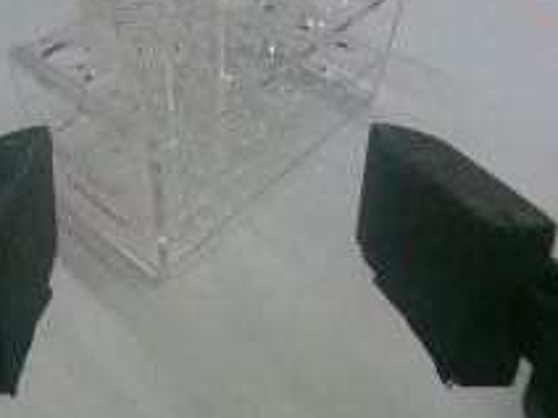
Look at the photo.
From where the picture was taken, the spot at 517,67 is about 34.0 cm away.
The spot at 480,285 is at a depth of 8.2 cm.
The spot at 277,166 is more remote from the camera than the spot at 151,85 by 6.7 cm.
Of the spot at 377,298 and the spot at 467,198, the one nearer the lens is the spot at 467,198.
